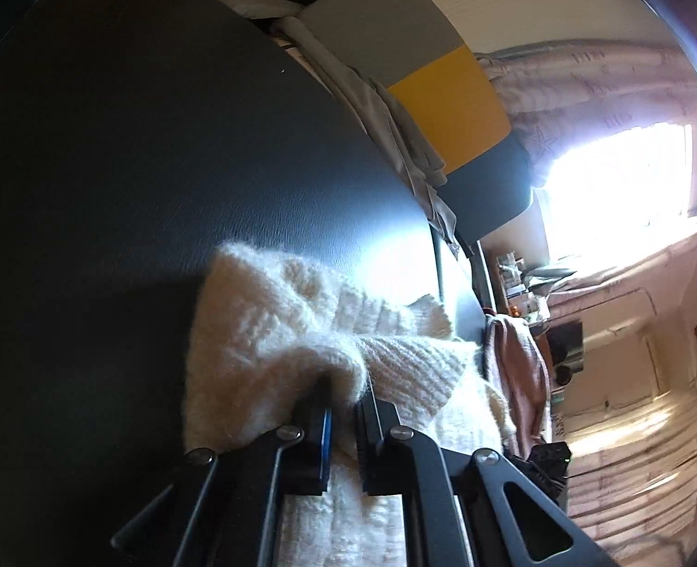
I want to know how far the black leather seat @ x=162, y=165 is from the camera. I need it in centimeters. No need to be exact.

around 12 cm

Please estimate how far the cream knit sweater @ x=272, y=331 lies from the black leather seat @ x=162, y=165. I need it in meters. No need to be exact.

around 0.11 m

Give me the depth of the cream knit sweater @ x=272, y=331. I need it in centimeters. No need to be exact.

around 11 cm

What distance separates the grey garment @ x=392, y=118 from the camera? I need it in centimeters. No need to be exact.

around 73 cm

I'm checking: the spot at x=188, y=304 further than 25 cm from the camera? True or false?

false

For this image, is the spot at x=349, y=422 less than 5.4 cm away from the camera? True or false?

false

